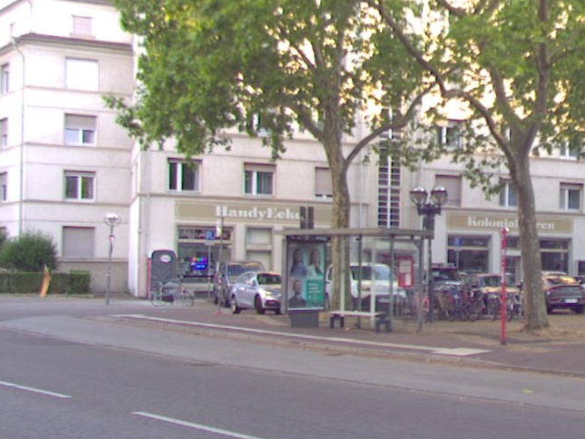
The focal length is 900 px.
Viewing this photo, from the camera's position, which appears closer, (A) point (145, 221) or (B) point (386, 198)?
(A) point (145, 221)

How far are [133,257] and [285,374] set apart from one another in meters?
32.9

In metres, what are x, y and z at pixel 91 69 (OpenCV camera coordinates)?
(-10.68, -8.01, 54.22)

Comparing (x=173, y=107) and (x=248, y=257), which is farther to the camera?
(x=248, y=257)

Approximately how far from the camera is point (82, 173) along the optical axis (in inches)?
2103

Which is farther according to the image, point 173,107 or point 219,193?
point 219,193

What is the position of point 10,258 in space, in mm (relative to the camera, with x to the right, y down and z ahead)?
(-12842, 1870, 46648)

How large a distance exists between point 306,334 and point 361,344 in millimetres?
3416

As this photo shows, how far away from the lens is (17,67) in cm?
5442

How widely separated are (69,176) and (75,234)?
3138 millimetres

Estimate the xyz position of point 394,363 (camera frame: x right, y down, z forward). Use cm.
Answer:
(194, 268, 1706)

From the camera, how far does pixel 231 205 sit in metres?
45.8

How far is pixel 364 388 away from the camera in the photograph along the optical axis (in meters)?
13.4

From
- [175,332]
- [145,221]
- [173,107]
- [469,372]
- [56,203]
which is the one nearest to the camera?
[469,372]

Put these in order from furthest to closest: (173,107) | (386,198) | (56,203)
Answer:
1. (56,203)
2. (386,198)
3. (173,107)

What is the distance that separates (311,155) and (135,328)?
2169cm

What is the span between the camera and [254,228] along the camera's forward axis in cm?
4593

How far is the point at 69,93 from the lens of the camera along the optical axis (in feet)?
176

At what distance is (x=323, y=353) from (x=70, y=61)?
37866 mm

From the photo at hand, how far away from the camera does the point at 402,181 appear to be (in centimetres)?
4783

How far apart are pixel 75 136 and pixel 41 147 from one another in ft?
6.10

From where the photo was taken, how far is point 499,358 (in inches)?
641

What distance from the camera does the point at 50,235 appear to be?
52.9m
